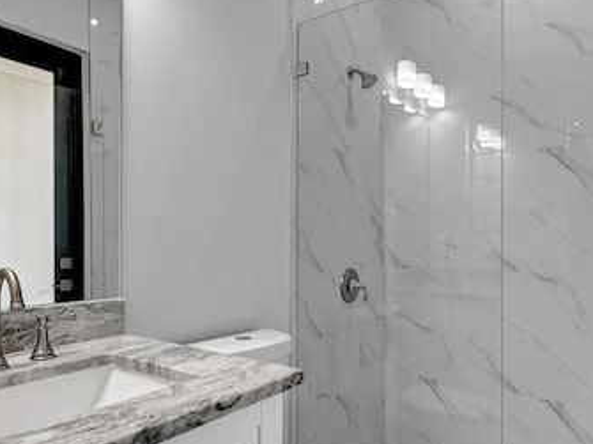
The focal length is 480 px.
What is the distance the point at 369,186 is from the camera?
2.03 m

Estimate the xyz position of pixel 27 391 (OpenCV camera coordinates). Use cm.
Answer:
(-53, 34, 95)

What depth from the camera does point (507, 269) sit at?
213 cm

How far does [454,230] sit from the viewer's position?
5.92ft

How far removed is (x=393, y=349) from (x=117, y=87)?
1.42 meters

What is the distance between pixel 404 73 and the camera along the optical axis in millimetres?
1916

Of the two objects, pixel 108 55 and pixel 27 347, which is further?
pixel 108 55

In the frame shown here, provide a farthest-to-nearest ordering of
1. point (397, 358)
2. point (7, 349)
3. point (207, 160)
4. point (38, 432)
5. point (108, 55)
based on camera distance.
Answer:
point (397, 358)
point (207, 160)
point (108, 55)
point (7, 349)
point (38, 432)

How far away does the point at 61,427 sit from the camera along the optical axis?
0.69 metres

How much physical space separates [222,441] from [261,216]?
1099 millimetres

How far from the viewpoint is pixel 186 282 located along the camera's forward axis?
1536 millimetres

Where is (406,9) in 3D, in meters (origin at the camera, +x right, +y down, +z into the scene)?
(0.42, -0.80, 1.90)

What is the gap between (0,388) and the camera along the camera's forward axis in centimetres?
92

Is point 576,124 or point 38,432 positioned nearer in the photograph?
point 38,432

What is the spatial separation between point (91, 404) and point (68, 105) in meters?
0.75

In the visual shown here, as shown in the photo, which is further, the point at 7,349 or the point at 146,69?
the point at 146,69

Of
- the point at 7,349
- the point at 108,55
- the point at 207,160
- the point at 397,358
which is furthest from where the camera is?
the point at 397,358

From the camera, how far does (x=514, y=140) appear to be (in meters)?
2.16

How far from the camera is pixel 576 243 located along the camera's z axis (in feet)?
6.63

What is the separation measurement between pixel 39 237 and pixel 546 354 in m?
1.98

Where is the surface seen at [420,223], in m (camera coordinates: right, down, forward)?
(0.48, 0.01, 1.88)

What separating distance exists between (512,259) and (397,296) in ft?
1.92

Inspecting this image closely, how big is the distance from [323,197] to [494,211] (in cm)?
67
